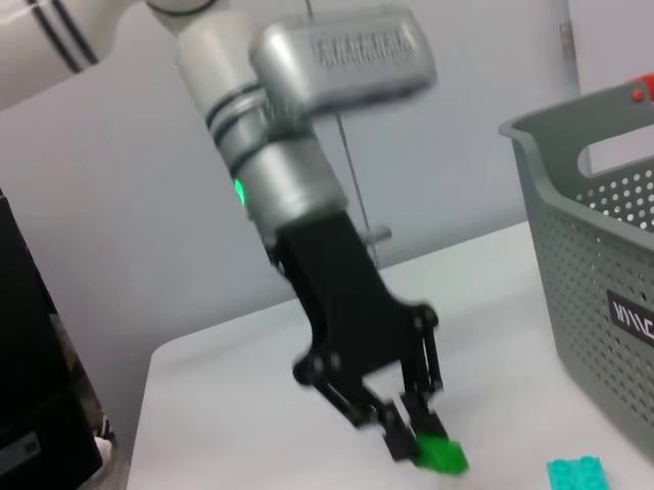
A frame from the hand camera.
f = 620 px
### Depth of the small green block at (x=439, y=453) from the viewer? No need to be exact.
Depth: 14 inches.

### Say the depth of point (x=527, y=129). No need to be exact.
About 18 inches from the camera.

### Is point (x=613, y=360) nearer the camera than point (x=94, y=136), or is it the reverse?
Point (x=613, y=360), I think.

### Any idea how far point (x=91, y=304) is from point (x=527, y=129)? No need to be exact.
Close to 22 inches.

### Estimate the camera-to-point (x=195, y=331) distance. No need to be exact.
That's 32 inches.

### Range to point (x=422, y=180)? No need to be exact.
31 inches or so.

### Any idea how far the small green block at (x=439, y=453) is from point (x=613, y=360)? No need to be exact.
approx 5 inches

